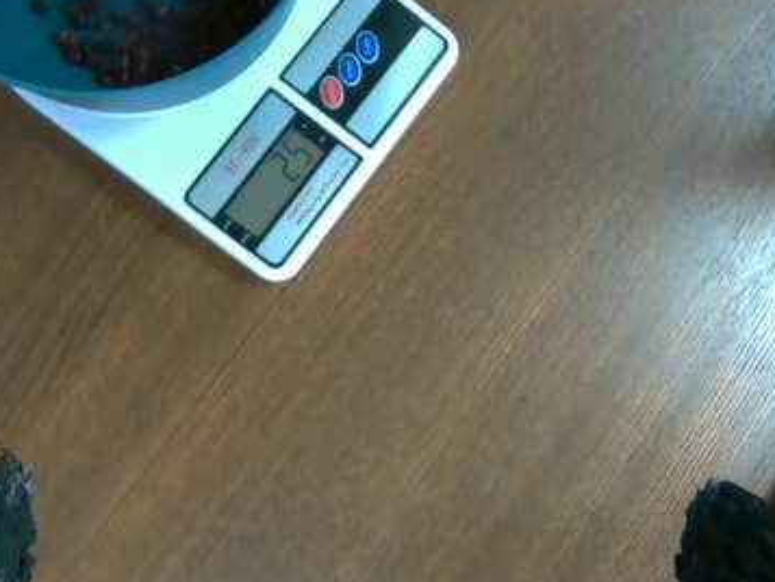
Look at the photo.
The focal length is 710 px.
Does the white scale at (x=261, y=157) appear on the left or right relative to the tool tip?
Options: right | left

left

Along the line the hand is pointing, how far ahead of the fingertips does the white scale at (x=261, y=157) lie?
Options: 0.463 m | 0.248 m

0.248 m

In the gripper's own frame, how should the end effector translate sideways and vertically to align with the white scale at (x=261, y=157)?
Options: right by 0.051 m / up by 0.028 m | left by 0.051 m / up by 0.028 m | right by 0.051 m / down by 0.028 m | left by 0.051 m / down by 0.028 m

left by 0.051 m / down by 0.028 m

